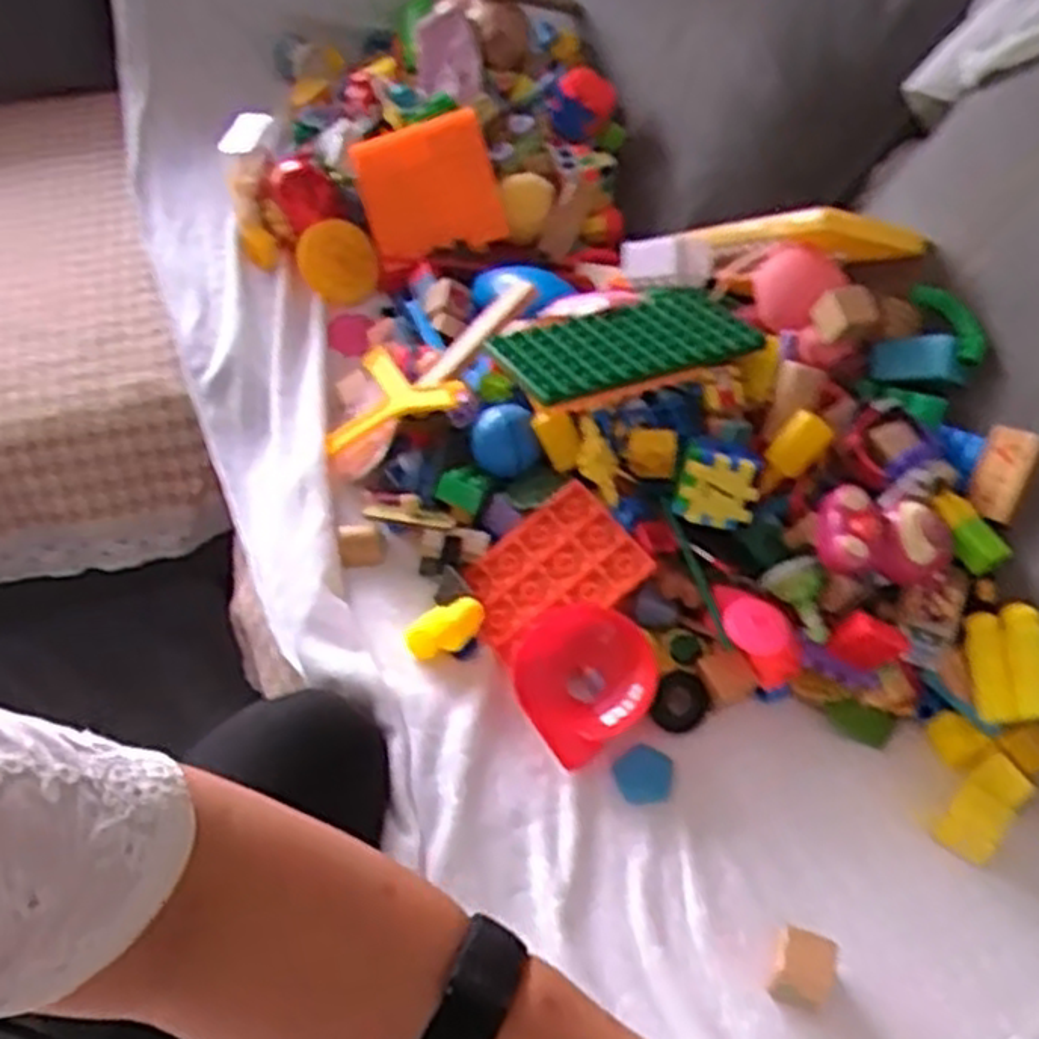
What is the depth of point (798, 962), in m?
0.553
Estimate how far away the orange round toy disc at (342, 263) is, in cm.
98.8
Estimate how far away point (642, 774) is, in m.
0.657
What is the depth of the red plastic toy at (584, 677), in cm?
67.9
